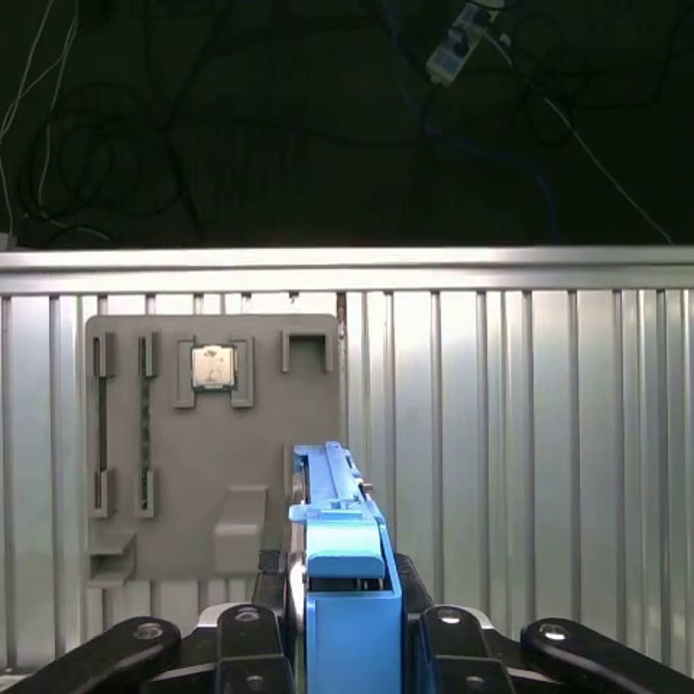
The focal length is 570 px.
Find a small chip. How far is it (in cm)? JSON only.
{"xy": [214, 366], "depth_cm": 45.9}
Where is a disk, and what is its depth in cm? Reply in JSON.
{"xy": [340, 557], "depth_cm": 12.9}
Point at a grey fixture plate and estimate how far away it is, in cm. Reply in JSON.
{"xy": [165, 448], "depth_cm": 46.9}
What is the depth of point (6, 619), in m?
0.47
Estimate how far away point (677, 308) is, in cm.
49.7
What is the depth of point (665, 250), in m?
0.49
